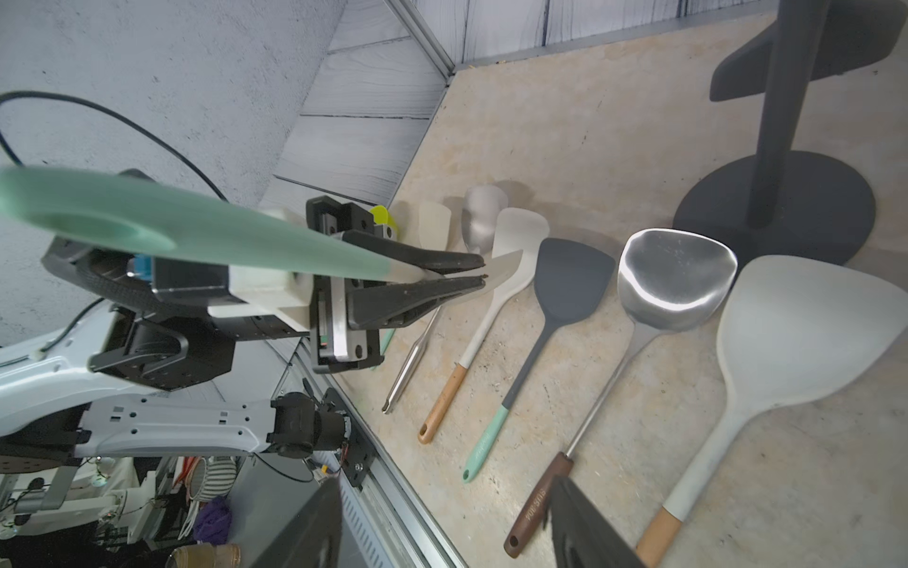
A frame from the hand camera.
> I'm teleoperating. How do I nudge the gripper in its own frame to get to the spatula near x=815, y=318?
right 27.6 cm, down 2.9 cm, forward 15.0 cm
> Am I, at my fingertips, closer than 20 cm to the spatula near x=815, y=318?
nope
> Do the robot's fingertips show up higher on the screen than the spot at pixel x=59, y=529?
yep
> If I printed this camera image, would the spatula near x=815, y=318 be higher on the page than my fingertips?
yep
